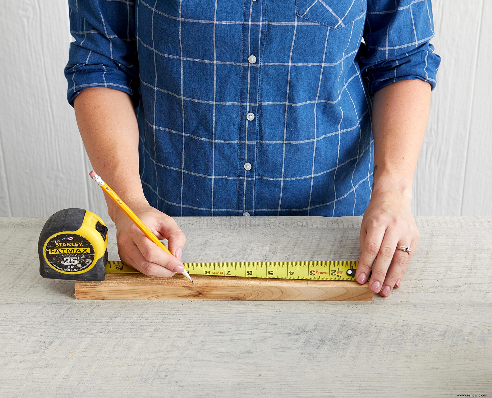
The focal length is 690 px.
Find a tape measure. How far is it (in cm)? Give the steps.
Location: (89, 255)
Edge pixels: (38, 245), (352, 277)
Apparent size = sqrt((352 - 38)**2 + (277 - 245)**2) = 316 px
Real size ~ 38.6 cm
Depth = focal length * real size / apparent size = 690 * 38.6 / 316 = 84.3 cm
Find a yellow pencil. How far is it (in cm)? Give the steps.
Location: (131, 214)
Edge pixels: (90, 172), (192, 280)
Apparent size = sqrt((192 - 90)**2 + (280 - 172)**2) = 149 px
Real size ~ 18.0 cm
Depth = focal length * real size / apparent size = 690 * 18.0 / 149 = 83.4 cm
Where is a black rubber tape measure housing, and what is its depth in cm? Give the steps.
Location: (73, 246)
Edge pixels: (67, 279), (80, 208)
Apparent size = sqrt((80 - 67)**2 + (279 - 208)**2) = 72 px
Real size ~ 8.6 cm
Depth = focal length * real size / apparent size = 690 * 8.6 / 72 = 82.4 cm
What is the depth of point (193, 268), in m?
0.89
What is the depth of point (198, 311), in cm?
83.8
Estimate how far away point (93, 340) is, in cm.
78.9
